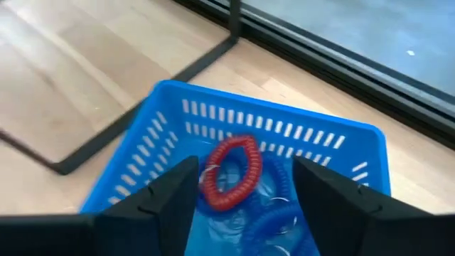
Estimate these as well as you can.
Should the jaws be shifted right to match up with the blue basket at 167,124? Nope
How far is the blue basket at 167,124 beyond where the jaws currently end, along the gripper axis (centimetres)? 6.9 cm
